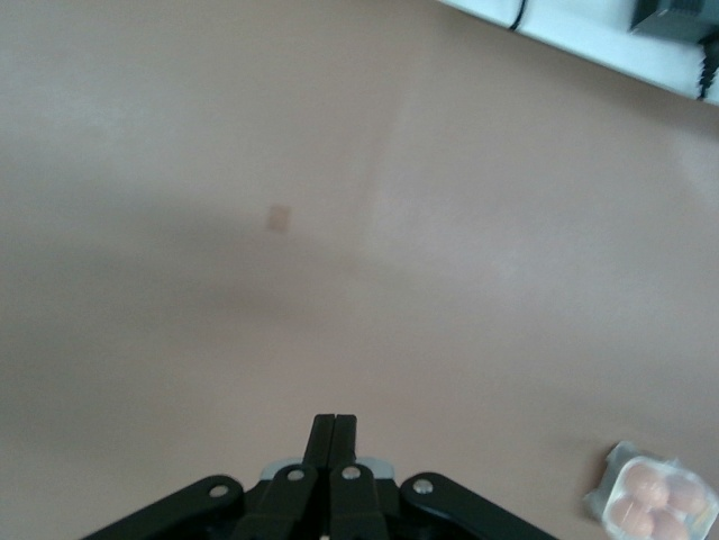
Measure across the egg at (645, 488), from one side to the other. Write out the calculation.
Physical size ≈ 4.2 cm
Edge pixels: (639, 501), (655, 469)
Size in the image = √((655 − 639)² + (501 − 469)²) = 36 px
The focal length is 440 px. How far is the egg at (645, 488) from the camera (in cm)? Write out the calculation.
Distance = focal length × physical size / size in the image = 440 × 4.2 / 36 = 51.3 cm
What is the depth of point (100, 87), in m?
0.480
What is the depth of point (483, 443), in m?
0.539
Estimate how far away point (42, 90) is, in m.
0.479
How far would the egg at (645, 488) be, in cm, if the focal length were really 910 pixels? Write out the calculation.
Distance = focal length × physical size / size in the image = 910 × 4.2 / 36 = 106.2 cm
